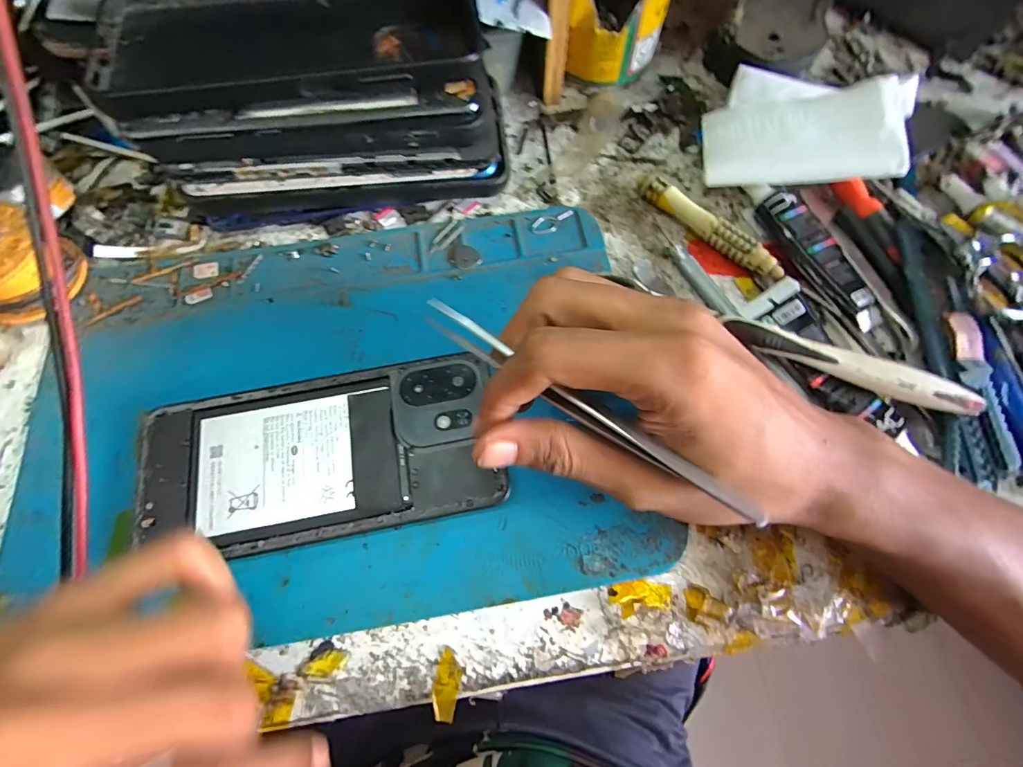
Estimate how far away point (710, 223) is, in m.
0.234
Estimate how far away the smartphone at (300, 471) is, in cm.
19.4
